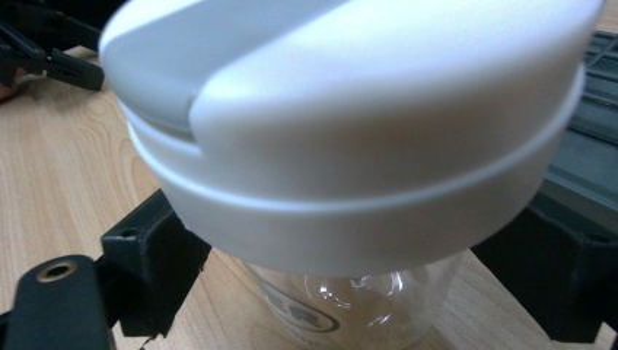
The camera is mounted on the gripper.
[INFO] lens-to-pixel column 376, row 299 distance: 11.5cm.
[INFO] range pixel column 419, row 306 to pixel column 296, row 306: 4.8cm.
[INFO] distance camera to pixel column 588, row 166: 14.2cm.
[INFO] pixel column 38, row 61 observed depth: 25.6cm.
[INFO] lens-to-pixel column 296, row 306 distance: 12.6cm.
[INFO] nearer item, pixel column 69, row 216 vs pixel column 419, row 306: Pixel column 419, row 306.
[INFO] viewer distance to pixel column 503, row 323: 11.9cm.
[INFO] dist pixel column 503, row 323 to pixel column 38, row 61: 35.6cm.
